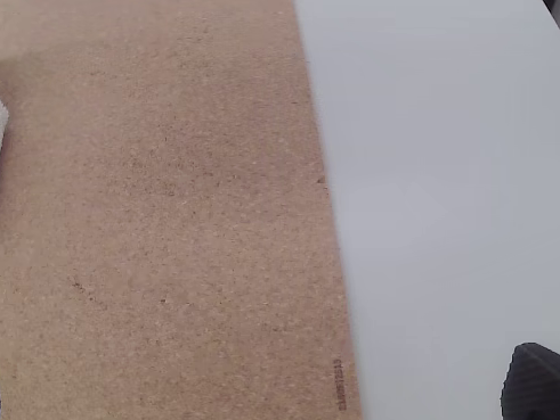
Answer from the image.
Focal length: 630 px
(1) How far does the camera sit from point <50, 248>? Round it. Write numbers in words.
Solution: thirty-one centimetres
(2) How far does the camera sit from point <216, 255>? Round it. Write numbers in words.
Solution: thirty-one centimetres
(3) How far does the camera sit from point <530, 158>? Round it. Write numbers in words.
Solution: thirty-two centimetres
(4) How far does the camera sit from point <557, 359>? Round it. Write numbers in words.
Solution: eight centimetres
